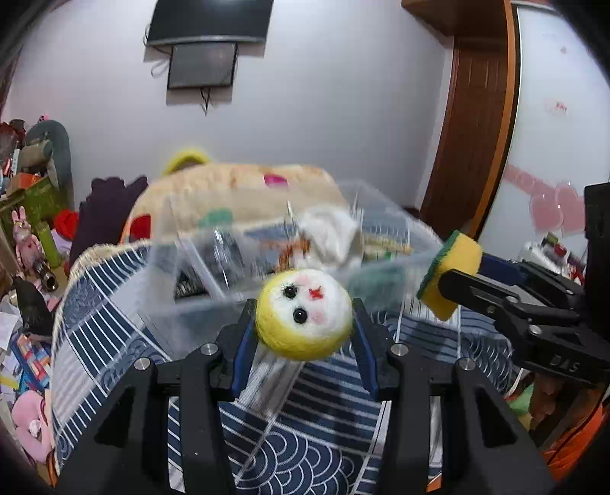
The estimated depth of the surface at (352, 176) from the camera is 1.813 m.
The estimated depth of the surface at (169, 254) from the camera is 0.188 m.
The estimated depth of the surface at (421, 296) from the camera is 0.138 m.
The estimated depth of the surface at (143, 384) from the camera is 0.055 m.
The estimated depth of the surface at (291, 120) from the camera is 1.385 m.
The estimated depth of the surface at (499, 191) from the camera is 0.946 m.
